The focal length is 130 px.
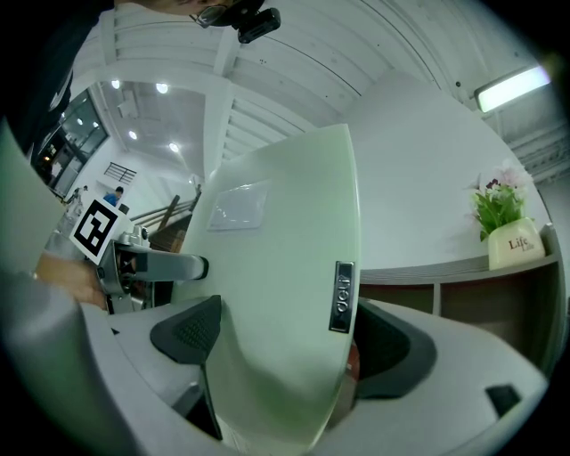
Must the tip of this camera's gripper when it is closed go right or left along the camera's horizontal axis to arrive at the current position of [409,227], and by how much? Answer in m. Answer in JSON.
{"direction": "right", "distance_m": 0.402}

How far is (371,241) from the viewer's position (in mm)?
459

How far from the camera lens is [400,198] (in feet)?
1.322

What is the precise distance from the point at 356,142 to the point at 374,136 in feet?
0.495

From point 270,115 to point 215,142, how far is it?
31.52 inches

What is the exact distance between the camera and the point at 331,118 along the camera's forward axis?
1.185 m

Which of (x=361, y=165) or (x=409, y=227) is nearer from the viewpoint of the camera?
(x=409, y=227)

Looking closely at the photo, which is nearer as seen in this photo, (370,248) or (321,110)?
(370,248)

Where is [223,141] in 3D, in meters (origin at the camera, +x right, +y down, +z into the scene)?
(-0.914, -1.279, 1.675)

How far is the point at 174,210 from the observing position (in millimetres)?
3366

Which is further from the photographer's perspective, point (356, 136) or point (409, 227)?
point (356, 136)

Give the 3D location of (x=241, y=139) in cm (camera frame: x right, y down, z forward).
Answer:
(-62.9, -125.7, 165.5)

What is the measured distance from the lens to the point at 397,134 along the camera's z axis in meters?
0.468

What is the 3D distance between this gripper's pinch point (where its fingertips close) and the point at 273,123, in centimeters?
185.4

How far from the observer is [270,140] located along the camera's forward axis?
1.615 metres

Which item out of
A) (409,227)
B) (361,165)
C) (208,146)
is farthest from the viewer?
(208,146)

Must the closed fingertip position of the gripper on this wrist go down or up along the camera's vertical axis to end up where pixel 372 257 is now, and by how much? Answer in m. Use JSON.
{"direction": "down", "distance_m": 0.054}

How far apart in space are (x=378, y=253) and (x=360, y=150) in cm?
65.4

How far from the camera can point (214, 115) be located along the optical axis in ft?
3.779

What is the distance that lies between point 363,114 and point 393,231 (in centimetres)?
99.5

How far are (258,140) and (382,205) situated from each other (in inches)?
70.48

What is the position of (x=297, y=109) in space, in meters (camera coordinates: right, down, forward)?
(0.111, -1.219, 1.111)

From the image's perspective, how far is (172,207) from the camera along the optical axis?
3.273 meters

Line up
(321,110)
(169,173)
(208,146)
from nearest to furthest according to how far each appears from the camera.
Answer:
(321,110) → (208,146) → (169,173)

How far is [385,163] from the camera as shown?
1.670ft

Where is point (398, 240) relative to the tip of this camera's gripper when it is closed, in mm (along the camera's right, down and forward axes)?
(376, -13, 259)

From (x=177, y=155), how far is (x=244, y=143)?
2.369 metres
